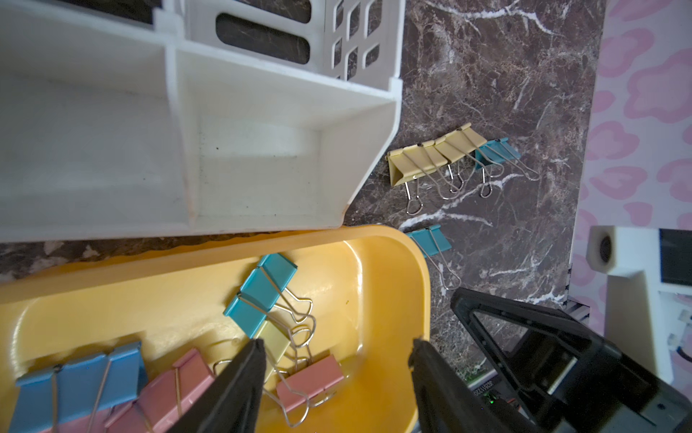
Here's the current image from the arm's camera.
If the blue clip at pixel (80, 376) were shoved straight away from the pink clip at pixel (323, 375), which way would it slide in the camera's view, left or right?
[A] left [B] right
A

Is the blue clip at pixel (80, 376)'s center x pixel coordinate greater than the pink clip at pixel (323, 375)'s?
[A] yes [B] no
B

Moving the blue clip at pixel (80, 376) and the pink clip at pixel (323, 375) only sideways so that one eclipses the other as seen from the camera, which does the eclipsing, the blue clip at pixel (80, 376) or the pink clip at pixel (323, 375)?
[A] the pink clip [B] the blue clip
B

Would the pink clip at pixel (323, 375) need a longer hook than the blue clip at pixel (80, 376) to pull it in to the camera?
[A] no [B] yes
B

